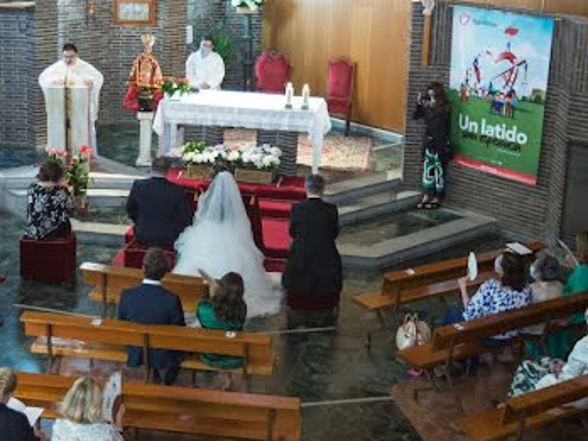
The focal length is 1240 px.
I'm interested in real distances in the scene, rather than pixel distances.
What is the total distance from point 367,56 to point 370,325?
8.94m

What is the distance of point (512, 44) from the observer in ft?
51.8

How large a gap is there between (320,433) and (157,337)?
1.58 m

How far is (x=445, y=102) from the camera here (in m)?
16.5

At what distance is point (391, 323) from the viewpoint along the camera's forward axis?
499 inches

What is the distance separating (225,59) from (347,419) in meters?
12.5

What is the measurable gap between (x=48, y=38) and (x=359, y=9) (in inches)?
210

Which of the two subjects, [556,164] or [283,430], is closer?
[283,430]

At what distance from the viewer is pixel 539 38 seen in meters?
15.5

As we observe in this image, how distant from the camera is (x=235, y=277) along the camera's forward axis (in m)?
10.4

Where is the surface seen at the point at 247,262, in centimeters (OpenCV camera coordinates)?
(-49, 44, 1305)

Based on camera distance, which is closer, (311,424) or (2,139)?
(311,424)

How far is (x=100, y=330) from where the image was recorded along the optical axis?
10.1 metres

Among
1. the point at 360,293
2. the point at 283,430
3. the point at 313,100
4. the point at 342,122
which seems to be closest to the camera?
the point at 283,430

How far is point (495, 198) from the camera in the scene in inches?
647

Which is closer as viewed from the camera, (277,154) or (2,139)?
(277,154)

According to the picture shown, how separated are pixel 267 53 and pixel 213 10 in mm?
1404

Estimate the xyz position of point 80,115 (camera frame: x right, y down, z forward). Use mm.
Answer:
(-3056, -1499, 17560)

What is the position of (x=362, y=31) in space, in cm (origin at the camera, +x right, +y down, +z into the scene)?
(114, -317, 2087)

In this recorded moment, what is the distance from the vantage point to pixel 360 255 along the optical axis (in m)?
14.7

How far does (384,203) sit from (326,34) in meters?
5.77

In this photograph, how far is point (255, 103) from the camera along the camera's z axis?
54.5 ft

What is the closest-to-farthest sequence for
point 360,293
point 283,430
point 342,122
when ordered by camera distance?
point 283,430 < point 360,293 < point 342,122
